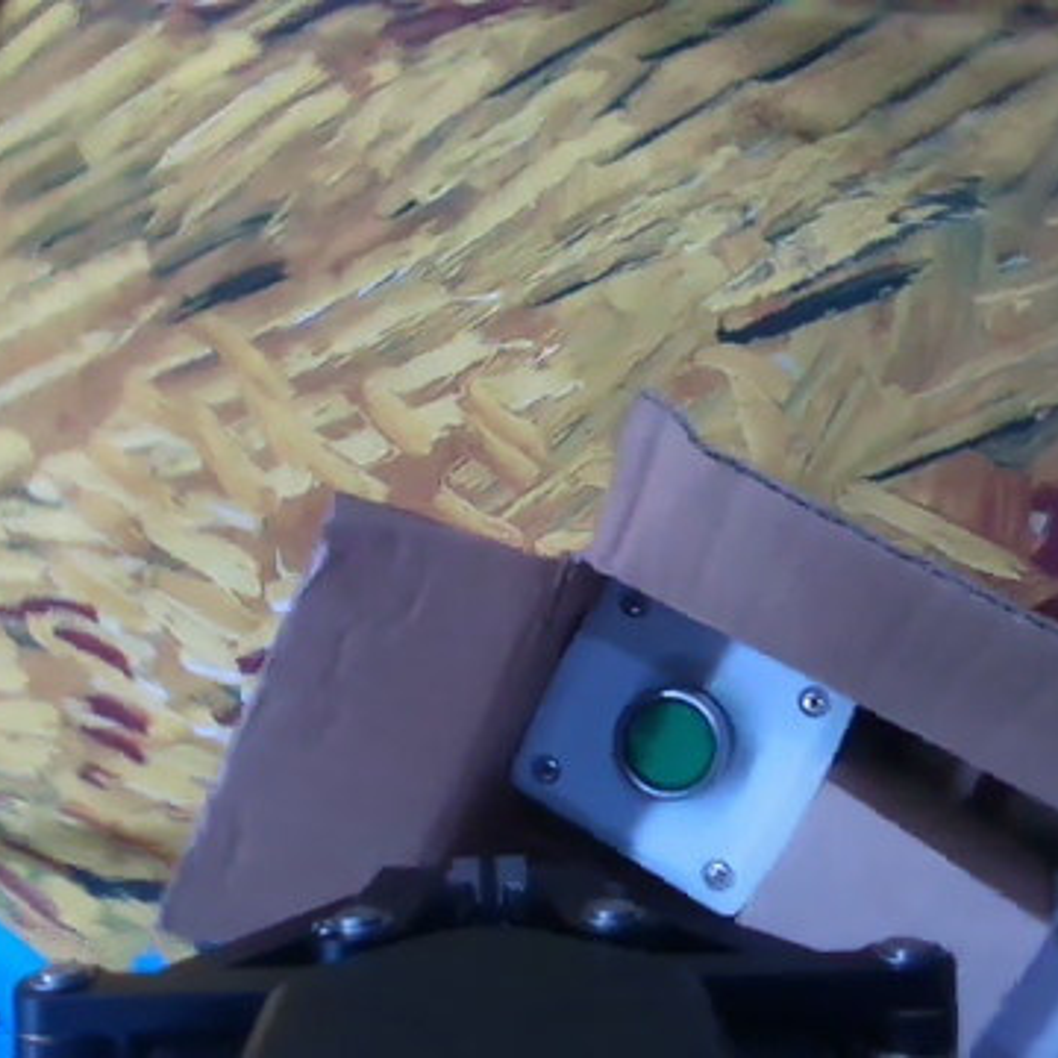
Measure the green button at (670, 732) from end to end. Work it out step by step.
Actual size ≈ 2.7 cm
Edge pixels: (670, 692), (670, 794)
Size in pixels = 794 - 692 = 102 px
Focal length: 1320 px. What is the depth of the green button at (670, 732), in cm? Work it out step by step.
Distance from the camera = focal length × actual size / size in pixels = 1320 × 2.7 / 102 = 34.9 cm
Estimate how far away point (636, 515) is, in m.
0.28
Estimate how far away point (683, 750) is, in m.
0.35
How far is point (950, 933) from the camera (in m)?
0.32
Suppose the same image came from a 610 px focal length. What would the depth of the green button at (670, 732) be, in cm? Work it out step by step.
Distance from the camera = focal length × actual size / size in pixels = 610 × 2.7 / 102 = 16.1 cm
